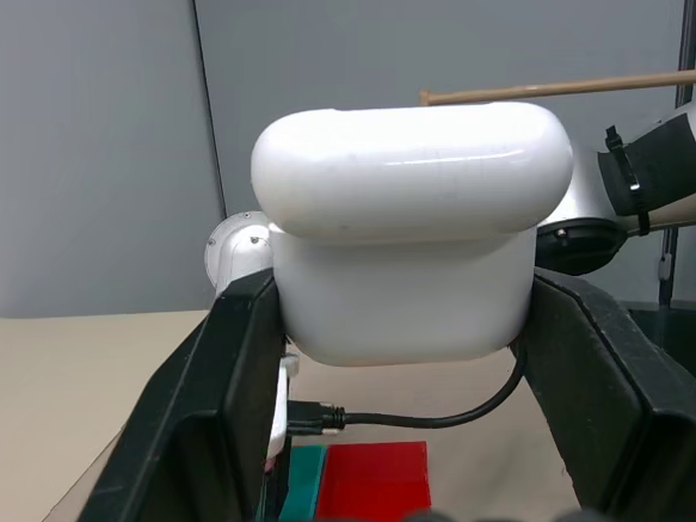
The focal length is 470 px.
farther target (the surface at (685, 378), the case at (410, 244)) - the case at (410, 244)
camera depth of the surface at (412, 161) - 6.9 cm
the surface at (383, 256) distance from viewpoint - 8.2 cm
range to the surface at (499, 296) - 8.4 cm
Distance (the surface at (281, 282), the case at (410, 244)) - 2.5 cm
the surface at (611, 497) distance from lens - 6.4 cm
